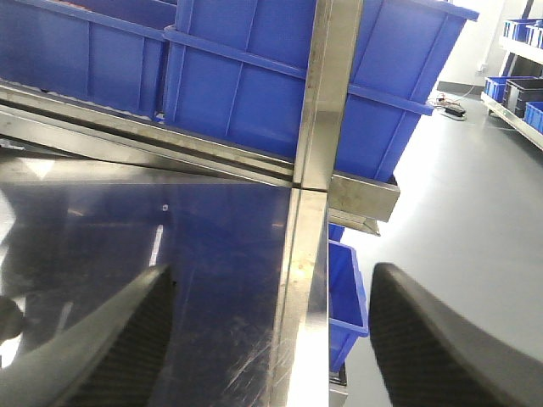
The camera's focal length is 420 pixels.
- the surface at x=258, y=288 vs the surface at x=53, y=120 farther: The surface at x=53, y=120
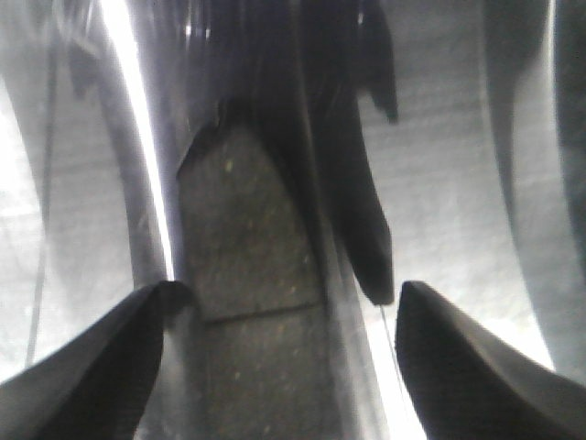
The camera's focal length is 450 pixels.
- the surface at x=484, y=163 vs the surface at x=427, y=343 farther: The surface at x=484, y=163
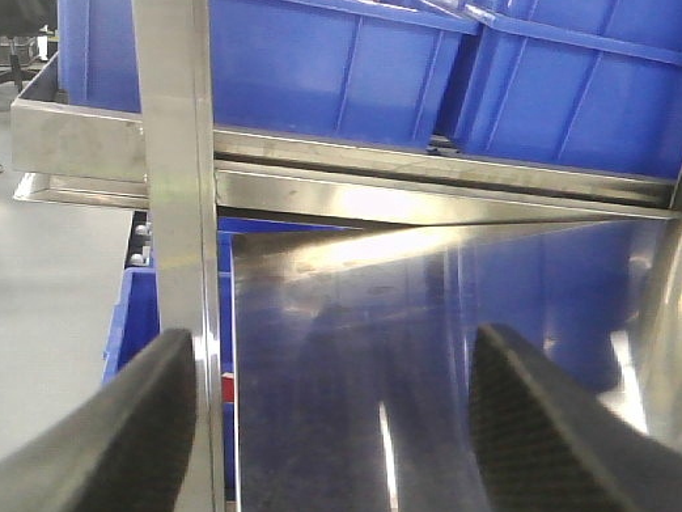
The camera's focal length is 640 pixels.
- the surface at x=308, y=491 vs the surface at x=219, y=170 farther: The surface at x=219, y=170
